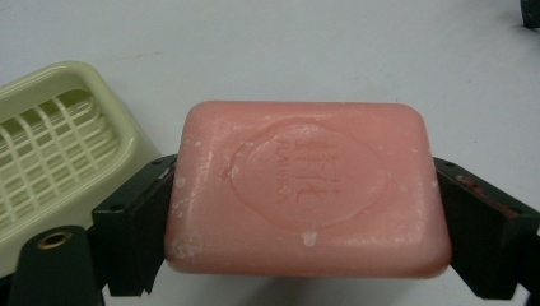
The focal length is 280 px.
Of the spot at pixel (176, 278) and the spot at pixel (525, 88), which has the smaller depth?
The spot at pixel (176, 278) is nearer the lens.
Of the spot at pixel (301, 170) and the spot at pixel (278, 31), which has the smaller depth?
The spot at pixel (301, 170) is nearer the lens.
Of the spot at pixel (496, 134) and the spot at pixel (243, 163), which has the smaller depth?
The spot at pixel (243, 163) is nearer the lens.
